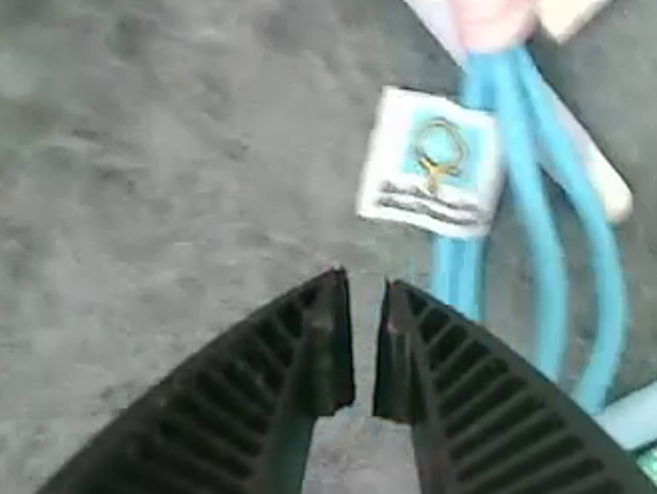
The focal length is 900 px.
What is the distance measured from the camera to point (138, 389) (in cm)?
20.5

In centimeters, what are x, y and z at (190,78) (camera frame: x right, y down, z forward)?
(-2.9, -3.6, 19.1)

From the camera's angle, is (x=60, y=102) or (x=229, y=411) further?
(x=60, y=102)

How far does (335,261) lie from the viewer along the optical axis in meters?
0.199

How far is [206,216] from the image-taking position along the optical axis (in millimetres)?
197

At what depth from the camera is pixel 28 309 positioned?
0.201m

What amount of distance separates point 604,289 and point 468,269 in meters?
0.031

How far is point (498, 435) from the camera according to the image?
4.05 inches

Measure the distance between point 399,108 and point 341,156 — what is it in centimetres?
1.6

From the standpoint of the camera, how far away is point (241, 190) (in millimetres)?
196

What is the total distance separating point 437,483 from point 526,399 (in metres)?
0.016

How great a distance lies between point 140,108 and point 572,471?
0.422 feet

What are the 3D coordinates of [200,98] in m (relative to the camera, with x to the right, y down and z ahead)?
(-0.027, -0.031, 0.192)

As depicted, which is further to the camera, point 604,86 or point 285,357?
point 604,86

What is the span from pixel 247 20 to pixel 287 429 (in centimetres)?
10.5

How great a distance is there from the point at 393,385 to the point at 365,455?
8.4 cm

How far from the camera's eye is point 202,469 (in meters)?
0.099

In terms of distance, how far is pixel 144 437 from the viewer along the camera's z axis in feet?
0.334

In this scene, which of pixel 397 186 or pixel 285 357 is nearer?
pixel 285 357

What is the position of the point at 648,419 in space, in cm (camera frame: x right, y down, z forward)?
(7.0, 3.8, 19.5)

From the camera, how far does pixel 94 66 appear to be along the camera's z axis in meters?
0.191
